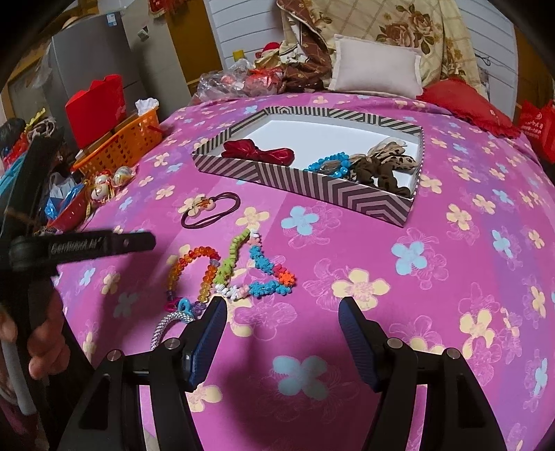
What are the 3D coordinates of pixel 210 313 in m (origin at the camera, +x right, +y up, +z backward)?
(-0.034, -0.033, -0.098)

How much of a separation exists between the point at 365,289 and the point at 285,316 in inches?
2.68

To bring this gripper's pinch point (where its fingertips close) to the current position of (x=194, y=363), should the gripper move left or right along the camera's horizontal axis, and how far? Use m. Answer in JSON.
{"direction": "left", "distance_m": 0.033}

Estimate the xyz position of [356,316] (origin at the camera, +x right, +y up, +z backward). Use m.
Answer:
(0.036, -0.033, -0.094)

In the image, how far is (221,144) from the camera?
1.154 feet

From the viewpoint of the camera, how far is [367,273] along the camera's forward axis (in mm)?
170

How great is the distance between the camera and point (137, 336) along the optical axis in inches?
6.51

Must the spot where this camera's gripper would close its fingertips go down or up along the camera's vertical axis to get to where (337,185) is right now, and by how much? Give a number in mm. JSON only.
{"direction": "up", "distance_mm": 97}

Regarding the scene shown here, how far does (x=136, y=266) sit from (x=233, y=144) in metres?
0.222

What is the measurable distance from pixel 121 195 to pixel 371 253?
492mm

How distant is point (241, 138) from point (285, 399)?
1.388ft

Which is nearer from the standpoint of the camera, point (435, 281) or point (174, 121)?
point (435, 281)

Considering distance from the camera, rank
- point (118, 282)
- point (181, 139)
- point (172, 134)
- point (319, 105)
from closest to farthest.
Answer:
1. point (118, 282)
2. point (319, 105)
3. point (181, 139)
4. point (172, 134)

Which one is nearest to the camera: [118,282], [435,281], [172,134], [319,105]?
[435,281]

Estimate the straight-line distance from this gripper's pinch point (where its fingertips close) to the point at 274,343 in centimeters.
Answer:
4.1

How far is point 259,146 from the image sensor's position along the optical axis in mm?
348

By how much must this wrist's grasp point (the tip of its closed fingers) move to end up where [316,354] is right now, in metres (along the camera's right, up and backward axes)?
(0.026, -0.040, -0.009)

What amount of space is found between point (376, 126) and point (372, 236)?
0.836 feet

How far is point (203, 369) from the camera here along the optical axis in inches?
2.85

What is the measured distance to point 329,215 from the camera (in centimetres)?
21.9

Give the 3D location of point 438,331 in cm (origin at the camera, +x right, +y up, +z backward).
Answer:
(12.5, -6.6, -12.4)

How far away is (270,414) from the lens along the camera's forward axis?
0.376 feet

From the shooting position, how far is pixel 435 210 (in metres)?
0.197

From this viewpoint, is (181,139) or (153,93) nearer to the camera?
(181,139)

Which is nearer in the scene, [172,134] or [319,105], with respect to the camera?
[319,105]

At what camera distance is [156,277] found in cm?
20.9

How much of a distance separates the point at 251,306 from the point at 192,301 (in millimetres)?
59
